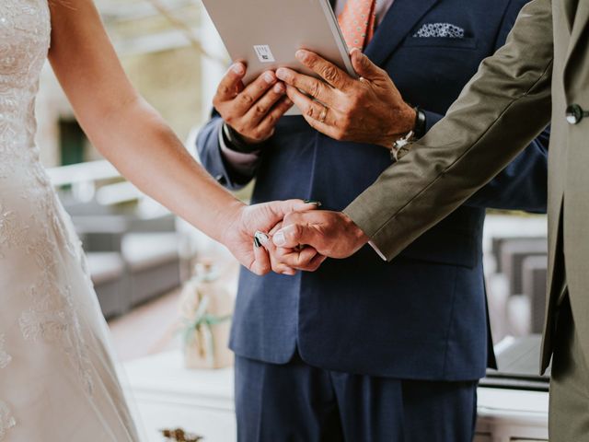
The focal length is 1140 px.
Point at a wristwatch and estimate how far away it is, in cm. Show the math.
Pixel: (409, 136)
Edge pixels: (393, 161), (424, 112)
Span in pixels = √((424 − 393)² + (161 − 112)²) = 58 px
Real span ≈ 9.1 cm
Depth = focal length × real span / span in pixels = 1140 × 9.1 / 58 = 178.9 cm
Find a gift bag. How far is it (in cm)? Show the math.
Pixel: (206, 319)
Edge pixels: (204, 262), (208, 367)
Span in pixels = √((208 − 204)² + (367 − 262)²) = 105 px
Real span ≈ 23.5 cm
Depth = focal length × real span / span in pixels = 1140 × 23.5 / 105 = 255.1 cm
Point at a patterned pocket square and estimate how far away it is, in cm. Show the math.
Pixel: (440, 30)
Edge pixels: (415, 32), (463, 31)
Span in pixels = √((463 − 415)² + (32 − 31)²) = 48 px
Real span ≈ 7.7 cm
Depth = focal length × real span / span in pixels = 1140 × 7.7 / 48 = 182.9 cm
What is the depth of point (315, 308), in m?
1.863
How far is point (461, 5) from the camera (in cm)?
183.1
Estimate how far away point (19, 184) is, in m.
1.679
